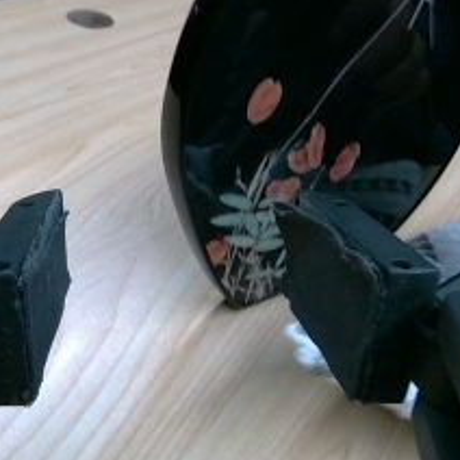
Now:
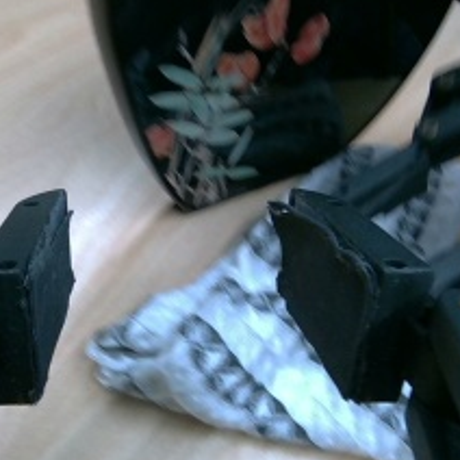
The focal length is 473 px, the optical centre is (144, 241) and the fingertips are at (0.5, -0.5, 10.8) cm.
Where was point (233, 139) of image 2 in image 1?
[279, 246]
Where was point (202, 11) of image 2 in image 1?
[256, 153]
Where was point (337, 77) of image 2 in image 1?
[366, 190]
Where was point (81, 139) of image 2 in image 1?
[140, 242]
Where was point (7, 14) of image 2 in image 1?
[73, 127]
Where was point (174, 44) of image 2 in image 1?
[233, 178]
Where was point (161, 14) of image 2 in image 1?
[225, 159]
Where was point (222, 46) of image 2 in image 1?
[270, 176]
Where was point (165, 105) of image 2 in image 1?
[222, 223]
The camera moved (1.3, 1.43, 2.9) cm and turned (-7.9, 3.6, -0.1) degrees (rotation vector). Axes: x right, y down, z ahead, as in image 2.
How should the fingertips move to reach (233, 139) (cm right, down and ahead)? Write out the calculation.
Same point in image 1: (279, 246)
Lens distortion: small
Without the rotation = (279, 246) rotated by (7.9, -3.6, 0.1) degrees = (248, 181)
Shift in y = 181 - 139 = 42 px
Pixels from centre = 181 - 241 = -60 px
Depth = (focal length * move down - pixels from centre * move ahead) / shift = (473 * 1.43 - (-60) * 2.9) / 42 = (676.39 - (-174)) / 42 = 850.39 / 42 = 20.2 cm
Right of the camera = (x - centre x) * depth / focal length = (233 - 144) * 20.2 / 473 = 3.8 cm
Down from the camera = (y - centre y) * depth / focal length = (139 - 241) * 20.2 / 473 = -4.4 cm
Offset = (right, down, depth) - fingertips = (3.8, -4.4, 20.2) - (0.5, -0.5, 10.8) = (3.3, -3.9, 9.4) cm
Would closing now pinch that exact spot? no
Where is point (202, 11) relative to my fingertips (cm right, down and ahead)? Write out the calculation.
Same point in image 1: (256, 153)
Lens distortion: small
Without the rotation = (256, 153) rotated by (7.9, -3.6, 0.1) degrees = (229, 85)
Shift in y = 85 - 11 = 74 px
Pixels from centre = 85 - 241 = -156 px
Depth = (focal length * move down - pixels from centre * move ahead) / shift = (473 * 1.43 - (-156) * 2.9) / 74 = (676.39 - (-452.4)) / 74 = 1128.79 / 74 = 15.3 cm
Right of the camera = (x - centre x) * depth / focal length = (202 - 144) * 15.3 / 473 = 1.9 cm
Down from the camera = (y - centre y) * depth / focal length = (11 - 241) * 15.3 / 473 = -7.4 cm
Offset = (right, down, depth) - fingertips = (1.9, -7.4, 15.3) - (0.5, -0.5, 10.8) = (1.4, -6.9, 4.5) cm
Would closing now pinch that exact spot? no
